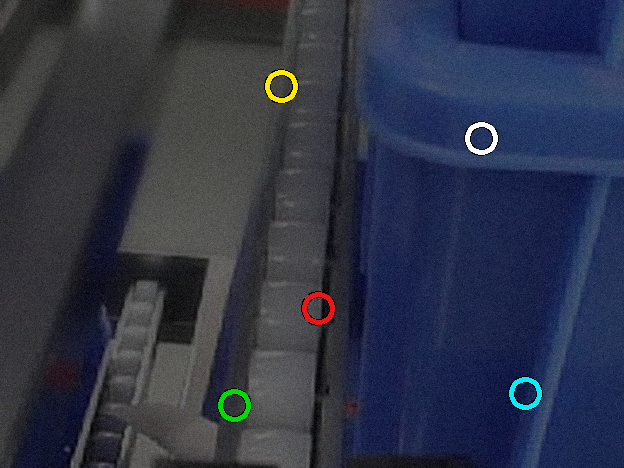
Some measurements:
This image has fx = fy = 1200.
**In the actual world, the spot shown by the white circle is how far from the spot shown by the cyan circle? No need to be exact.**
approx 3in

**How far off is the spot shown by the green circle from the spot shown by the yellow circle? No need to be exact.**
It comes to 9in.

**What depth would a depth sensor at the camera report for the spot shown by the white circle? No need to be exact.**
Approximately 8in.

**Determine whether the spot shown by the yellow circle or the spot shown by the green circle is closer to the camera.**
The spot shown by the green circle is the nearer one.

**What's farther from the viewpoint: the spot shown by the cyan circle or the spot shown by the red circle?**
I think the spot shown by the red circle.

